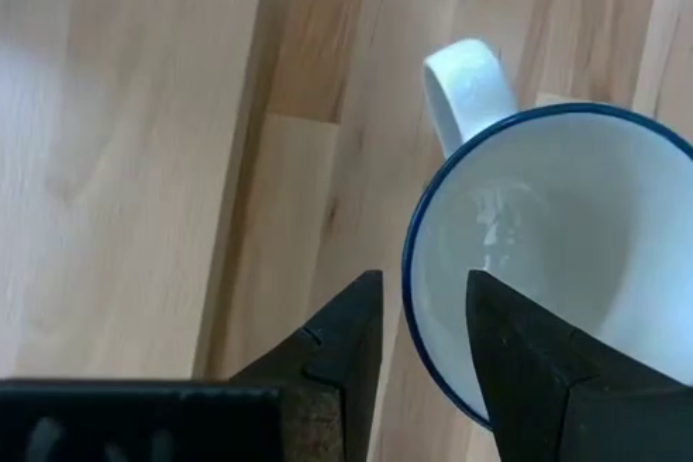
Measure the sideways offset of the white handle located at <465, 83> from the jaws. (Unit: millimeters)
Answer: Right by 10 mm
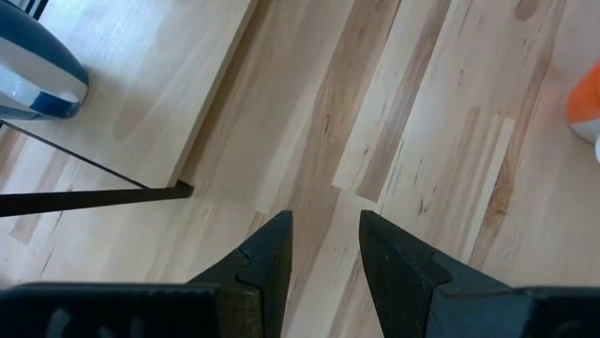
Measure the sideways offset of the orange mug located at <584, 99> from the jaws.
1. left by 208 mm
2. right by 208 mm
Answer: 2.
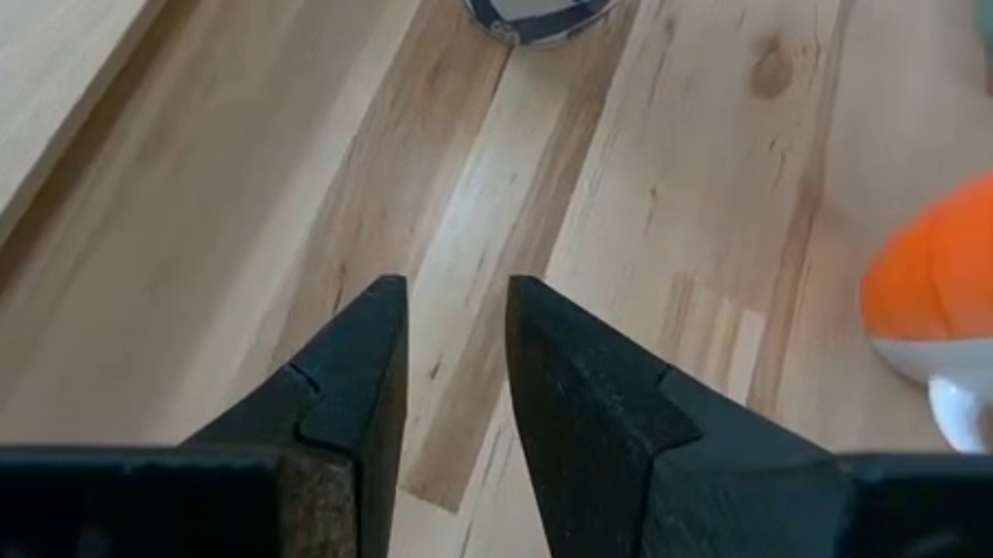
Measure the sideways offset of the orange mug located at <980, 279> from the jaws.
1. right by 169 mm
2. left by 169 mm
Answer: 1.
